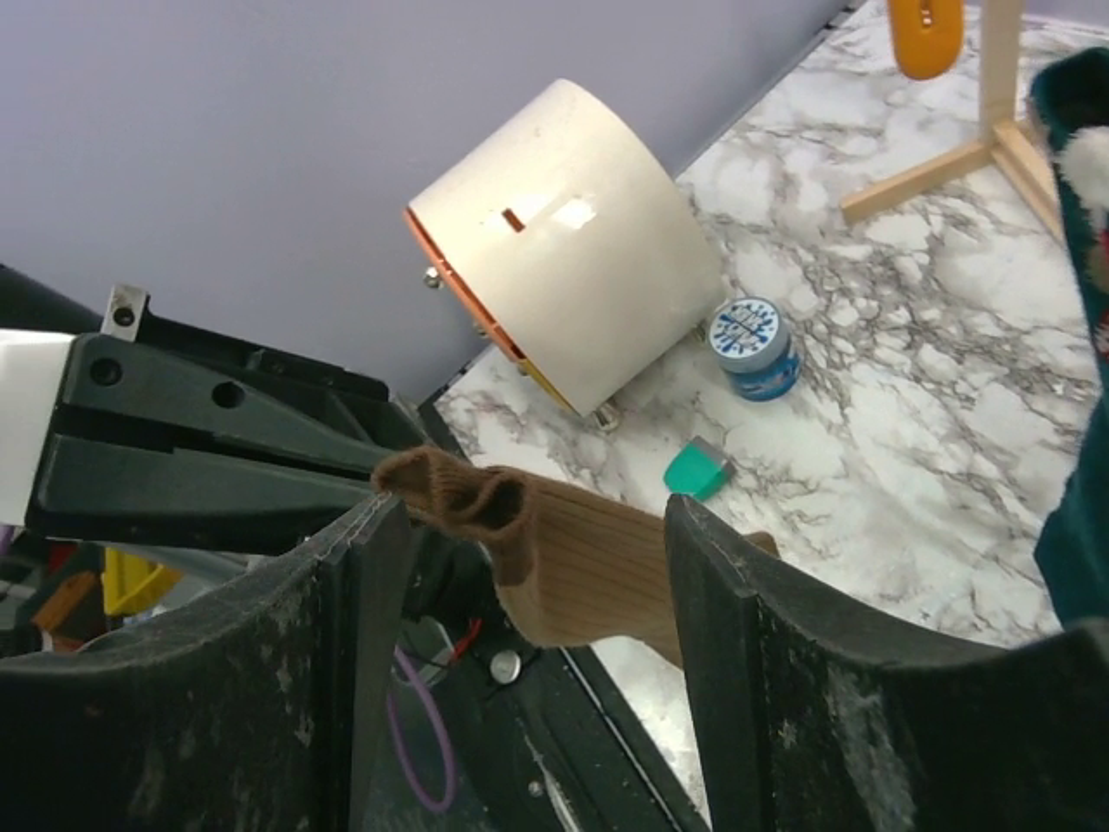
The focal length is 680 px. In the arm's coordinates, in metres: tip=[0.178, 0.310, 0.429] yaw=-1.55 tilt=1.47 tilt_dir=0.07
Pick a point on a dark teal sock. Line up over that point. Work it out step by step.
Dark teal sock: pixel (1068, 103)
Going straight down, the gripper lands at: (838, 751)
Offset right in the image ≈ 0.126 m
Offset up in the image ≈ 0.069 m
Image right, in the arm's axes = (cos(yaw), sin(yaw)) = (cos(-1.55), sin(-1.55)) = (0.021, -1.000)
Image up, in the arm's axes = (-sin(yaw), cos(yaw)) = (1.000, 0.021)
Move = offset right · image right + offset up · image up = 0.126 · (0.021, -1.000) + 0.069 · (1.000, 0.021) = (0.072, -0.125) m
New position = tip + move = (0.178, 0.310) + (0.072, -0.125) = (0.250, 0.185) m
Length of the move = √(0.072² + (-0.125)²) = 0.144 m
Already lined up (within 0.02 m)? 0.144 ≥ 0.02, so no
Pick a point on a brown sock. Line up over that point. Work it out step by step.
Brown sock: pixel (579, 559)
Going straight down, the gripper lands at: (838, 751)
Offset right in the image ≈ -0.013 m
Offset up in the image ≈ 0.008 m
Image right, in the arm's axes = (cos(yaw), sin(yaw)) = (cos(-1.55), sin(-1.55)) = (0.021, -1.000)
Image up, in the arm's axes = (-sin(yaw), cos(yaw)) = (1.000, 0.021)
Move = offset right · image right + offset up · image up = -0.013 · (0.021, -1.000) + 0.008 · (1.000, 0.021) = (0.008, 0.013) m
New position = tip + move = (0.178, 0.310) + (0.008, 0.013) = (0.186, 0.323) m
Length of the move = √(0.008² + 0.013²) = 0.015 m
Already lined up (within 0.02 m)? 0.015 < 0.02, so yes
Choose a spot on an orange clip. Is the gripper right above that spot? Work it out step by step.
Orange clip: pixel (929, 35)
Going straight down, the gripper lands at: (838, 751)
Offset right in the image ≈ 0.107 m
Offset up in the image ≈ 0.092 m
Image right, in the arm's axes = (cos(yaw), sin(yaw)) = (cos(-1.55), sin(-1.55)) = (0.021, -1.000)
Image up, in the arm's axes = (-sin(yaw), cos(yaw)) = (1.000, 0.021)
Move = offset right · image right + offset up · image up = 0.107 · (0.021, -1.000) + 0.092 · (1.000, 0.021) = (0.094, -0.105) m
New position = tip + move = (0.178, 0.310) + (0.094, -0.105) = (0.272, 0.205) m
Length of the move = √(0.094² + (-0.105)²) = 0.141 m
Lined up (within 0.02 m)? 0.141 ≥ 0.02, so no
